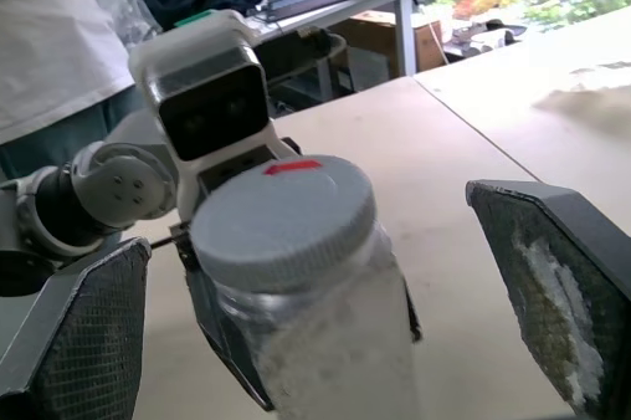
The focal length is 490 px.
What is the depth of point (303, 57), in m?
0.20
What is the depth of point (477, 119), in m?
0.52
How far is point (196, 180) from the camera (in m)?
0.20
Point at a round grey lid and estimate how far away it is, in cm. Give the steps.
Pixel: (261, 225)
Edges: (199, 259), (371, 187)
Apparent size = √((371 - 199)² + (259 - 187)²) = 186 px
Real size ≈ 4.2 cm
Depth = focal length × real size / apparent size = 490 × 4.2 / 186 = 11.1 cm
